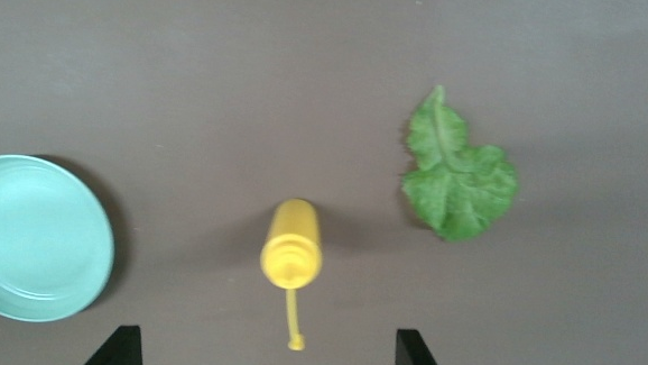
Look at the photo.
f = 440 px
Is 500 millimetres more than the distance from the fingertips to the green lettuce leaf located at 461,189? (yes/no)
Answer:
Yes
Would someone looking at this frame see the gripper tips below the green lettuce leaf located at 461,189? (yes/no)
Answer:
Yes
